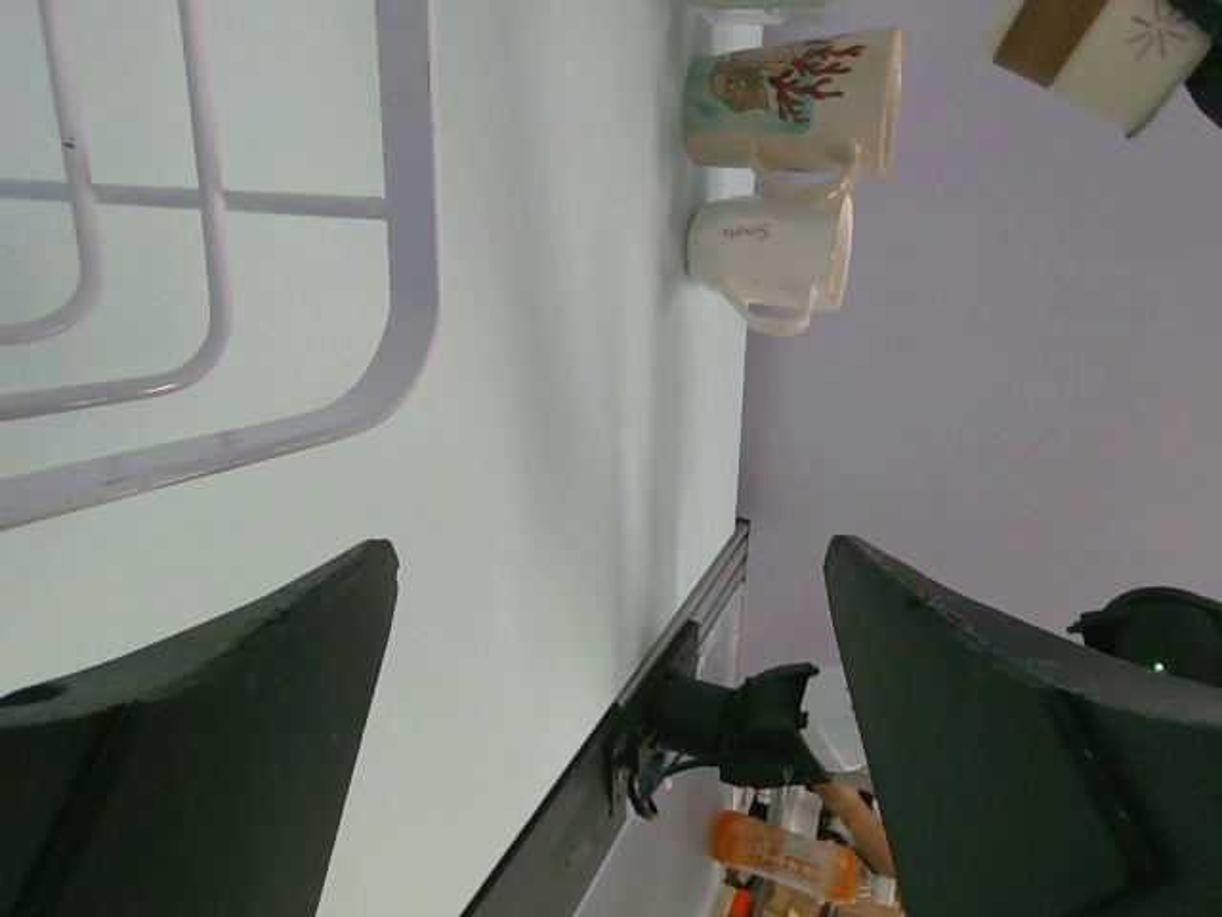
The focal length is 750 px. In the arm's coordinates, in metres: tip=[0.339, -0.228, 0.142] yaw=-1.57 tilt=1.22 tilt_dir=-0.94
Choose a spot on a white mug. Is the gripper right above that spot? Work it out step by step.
White mug: at (757, 249)
Going straight down, the gripper lands at: (172, 475)
Error right in the image ~ 0.425 m
Error up in the image ~ 0.051 m
Image right, in the arm's axes = (cos(yaw), sin(yaw)) = (cos(-1.57), sin(-1.57)) = (0.001, -1.000)
Image up, in the arm's axes = (-sin(yaw), cos(yaw)) = (1.000, 0.001)
Move = error right * image right + error up * image up = 0.425 * (0.001, -1.000) + 0.051 * (1.000, 0.001) = (0.051, -0.425) m
Target = tip + move = (0.339, -0.228) + (0.051, -0.425) = (0.390, -0.653) m
Distance to move = sqrt(0.051**2 + (-0.425)**2) = 0.428 m
Lined up (within 0.02 m)? 0.428 >= 0.02, so no
